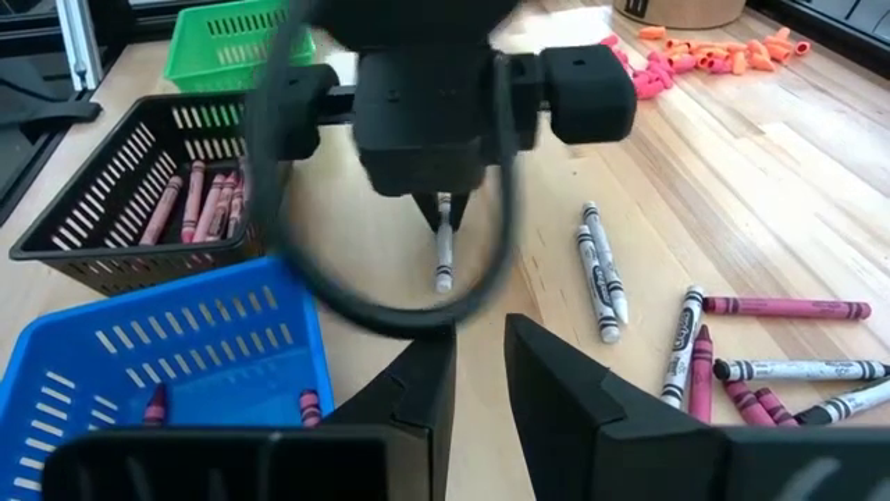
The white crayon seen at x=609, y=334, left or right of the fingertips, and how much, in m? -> 0.074 m right
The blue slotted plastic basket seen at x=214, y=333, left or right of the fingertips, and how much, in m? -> 0.116 m left
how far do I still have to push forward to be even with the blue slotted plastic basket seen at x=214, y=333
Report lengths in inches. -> 3.4 in
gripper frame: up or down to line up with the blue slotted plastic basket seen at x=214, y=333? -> down
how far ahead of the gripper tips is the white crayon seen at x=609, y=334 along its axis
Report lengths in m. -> 0.104 m
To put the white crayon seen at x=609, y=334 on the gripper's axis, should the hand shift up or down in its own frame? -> down
